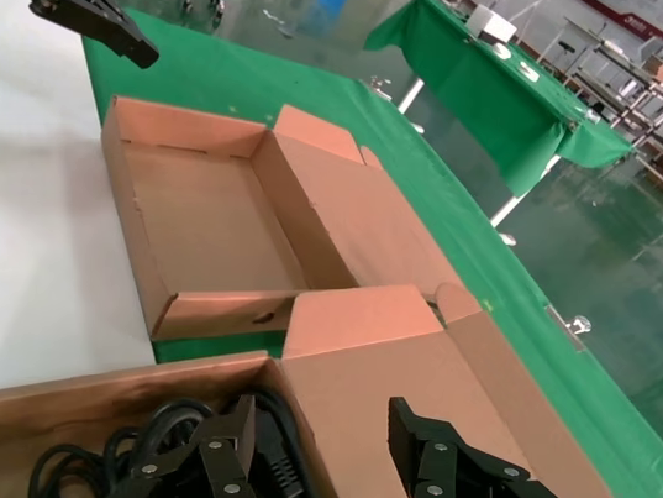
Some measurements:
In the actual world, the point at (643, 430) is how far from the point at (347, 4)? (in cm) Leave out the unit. 499.0
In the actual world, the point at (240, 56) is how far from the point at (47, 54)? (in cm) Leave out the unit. 32.0
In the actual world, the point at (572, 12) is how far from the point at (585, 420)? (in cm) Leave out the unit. 651.8
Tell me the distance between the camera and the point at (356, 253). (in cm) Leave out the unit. 48.5
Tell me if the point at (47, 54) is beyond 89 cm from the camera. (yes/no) No.
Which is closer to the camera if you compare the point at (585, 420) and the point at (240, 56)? point at (585, 420)
